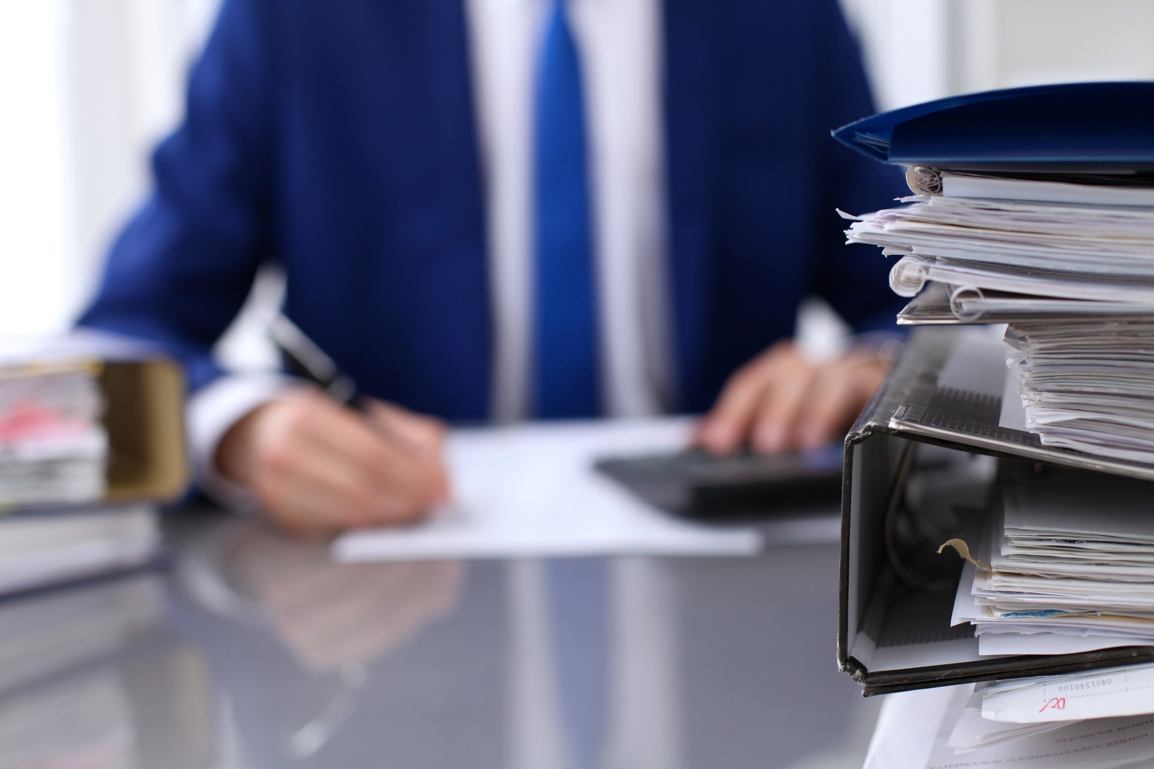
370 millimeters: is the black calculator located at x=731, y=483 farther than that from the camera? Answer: yep
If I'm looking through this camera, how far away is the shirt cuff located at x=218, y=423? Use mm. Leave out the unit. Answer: 697
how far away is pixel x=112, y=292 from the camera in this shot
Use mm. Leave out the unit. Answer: 872
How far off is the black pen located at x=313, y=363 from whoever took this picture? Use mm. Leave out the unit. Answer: 650
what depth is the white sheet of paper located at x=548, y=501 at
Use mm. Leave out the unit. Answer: 642
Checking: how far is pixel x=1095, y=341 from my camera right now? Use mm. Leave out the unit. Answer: 337
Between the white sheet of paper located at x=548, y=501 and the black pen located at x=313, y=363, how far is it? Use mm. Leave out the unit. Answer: 151
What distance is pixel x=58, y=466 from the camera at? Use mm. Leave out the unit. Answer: 534
